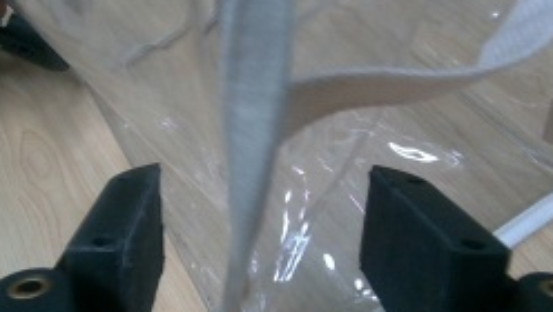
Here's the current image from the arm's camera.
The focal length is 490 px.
### Who's closer to the camera, the point at <68, 277> or the point at <342, 284>?
the point at <68, 277>

### If you measured straight from the point at <215, 105> to the point at <507, 228> with a ruler, what would you get? Roughly is fine.
about 178 millimetres

### If you stretched a string from the point at <264, 239> straight to the point at <68, 277>, how long would it be? Roughly is fine.
about 188 millimetres

